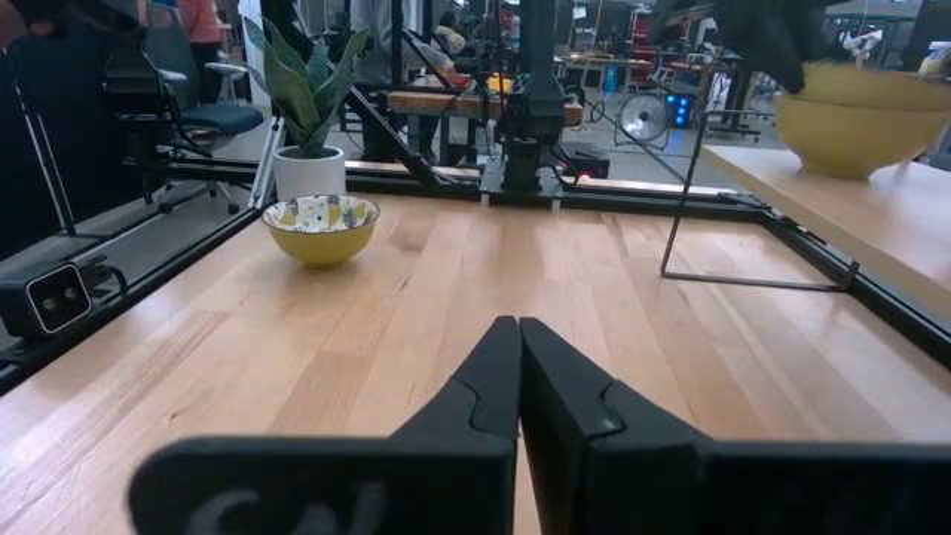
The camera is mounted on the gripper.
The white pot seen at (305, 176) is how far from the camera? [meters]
0.648 meters.
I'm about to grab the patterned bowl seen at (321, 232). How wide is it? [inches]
4.1 inches.
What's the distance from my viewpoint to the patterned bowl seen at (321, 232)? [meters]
0.495 meters.
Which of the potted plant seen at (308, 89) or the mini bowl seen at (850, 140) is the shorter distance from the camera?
The mini bowl.
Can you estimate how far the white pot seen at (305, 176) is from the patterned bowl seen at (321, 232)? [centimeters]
18.9 centimeters.
